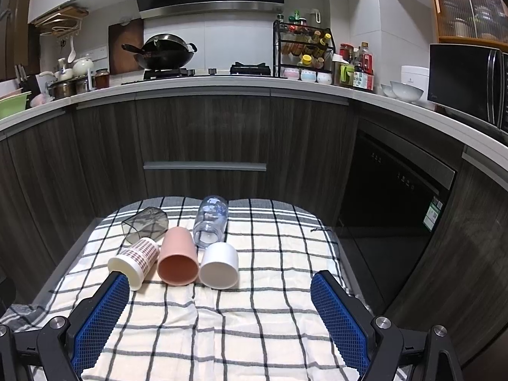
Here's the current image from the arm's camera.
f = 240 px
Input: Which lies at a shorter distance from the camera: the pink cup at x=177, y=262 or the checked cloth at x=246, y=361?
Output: the checked cloth
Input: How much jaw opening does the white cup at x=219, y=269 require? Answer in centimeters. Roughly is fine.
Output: 6cm
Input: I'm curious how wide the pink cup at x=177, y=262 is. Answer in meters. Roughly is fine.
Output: 0.06m
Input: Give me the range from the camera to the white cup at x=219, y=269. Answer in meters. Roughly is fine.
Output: 0.38m
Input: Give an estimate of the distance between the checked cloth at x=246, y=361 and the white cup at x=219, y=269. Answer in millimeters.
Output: 158mm
